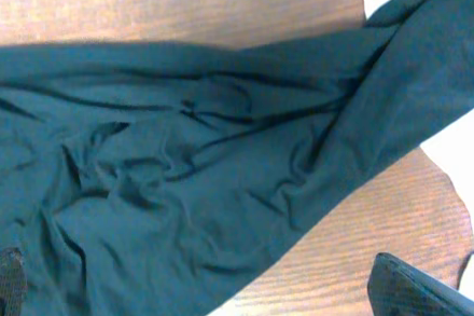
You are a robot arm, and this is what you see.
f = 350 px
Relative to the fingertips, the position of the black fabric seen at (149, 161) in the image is higher.
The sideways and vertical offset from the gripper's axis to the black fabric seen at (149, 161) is 0.046 m left and 0.072 m down.
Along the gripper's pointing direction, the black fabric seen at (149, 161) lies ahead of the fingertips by 0.218 m.
